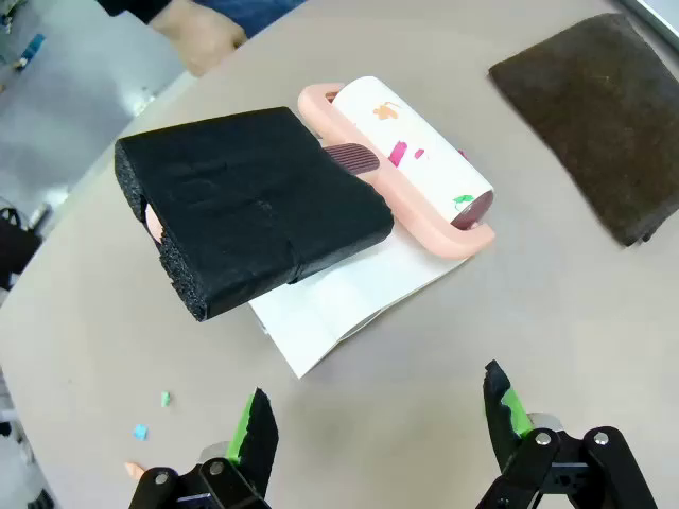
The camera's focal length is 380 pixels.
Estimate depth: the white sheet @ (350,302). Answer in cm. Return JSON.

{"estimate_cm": 16}

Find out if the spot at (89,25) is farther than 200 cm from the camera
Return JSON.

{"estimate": false}

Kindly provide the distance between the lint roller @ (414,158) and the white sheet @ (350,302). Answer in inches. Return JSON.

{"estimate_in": 3}

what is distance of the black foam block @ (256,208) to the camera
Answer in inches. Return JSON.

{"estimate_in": 5}

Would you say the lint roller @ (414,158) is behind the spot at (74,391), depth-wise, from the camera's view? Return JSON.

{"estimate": false}

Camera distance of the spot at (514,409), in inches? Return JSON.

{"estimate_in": 4}

